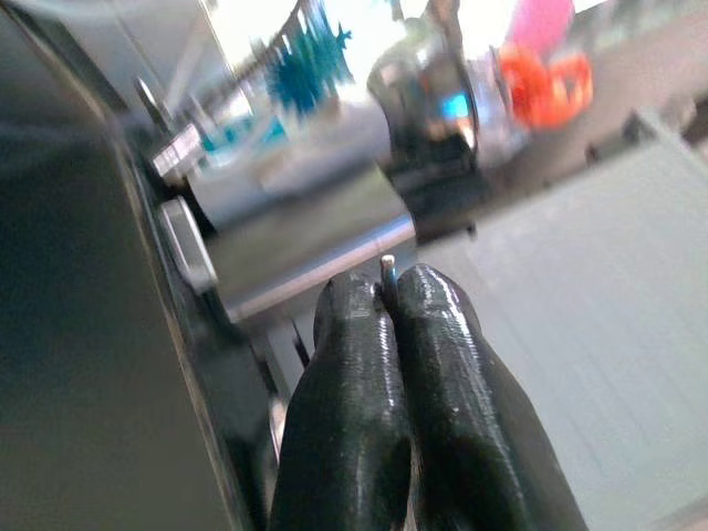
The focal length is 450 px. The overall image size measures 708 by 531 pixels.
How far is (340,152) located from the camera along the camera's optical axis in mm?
481

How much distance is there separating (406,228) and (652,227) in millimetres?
561

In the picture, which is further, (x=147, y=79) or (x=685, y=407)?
(x=685, y=407)

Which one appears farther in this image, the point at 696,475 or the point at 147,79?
the point at 696,475

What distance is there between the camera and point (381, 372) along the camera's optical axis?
62 mm

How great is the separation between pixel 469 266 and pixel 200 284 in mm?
490

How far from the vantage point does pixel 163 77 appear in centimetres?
44.9

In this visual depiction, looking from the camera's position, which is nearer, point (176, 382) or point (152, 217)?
point (176, 382)

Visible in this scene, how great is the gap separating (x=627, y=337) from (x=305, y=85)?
0.652 m

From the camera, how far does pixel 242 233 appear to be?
0.481 meters

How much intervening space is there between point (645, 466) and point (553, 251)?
0.351 meters

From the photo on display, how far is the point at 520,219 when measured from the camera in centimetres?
78.6

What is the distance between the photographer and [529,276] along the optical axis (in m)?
0.744

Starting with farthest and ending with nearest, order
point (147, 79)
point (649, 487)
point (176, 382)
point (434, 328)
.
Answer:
1. point (649, 487)
2. point (147, 79)
3. point (176, 382)
4. point (434, 328)

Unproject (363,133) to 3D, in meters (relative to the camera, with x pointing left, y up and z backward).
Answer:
(-0.006, 0.142, -0.479)

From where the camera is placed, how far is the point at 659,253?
0.757 meters

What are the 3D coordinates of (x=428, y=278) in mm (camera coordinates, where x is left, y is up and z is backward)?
(-14, -3, -83)

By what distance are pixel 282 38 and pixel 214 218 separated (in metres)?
0.213

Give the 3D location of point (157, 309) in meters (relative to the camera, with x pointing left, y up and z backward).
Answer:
(0.161, -0.037, -0.351)

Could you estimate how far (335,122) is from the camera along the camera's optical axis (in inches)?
19.09

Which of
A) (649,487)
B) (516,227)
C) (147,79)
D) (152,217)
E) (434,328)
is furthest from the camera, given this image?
(516,227)

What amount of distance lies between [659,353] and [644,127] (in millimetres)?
449

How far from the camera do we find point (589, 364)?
0.688m
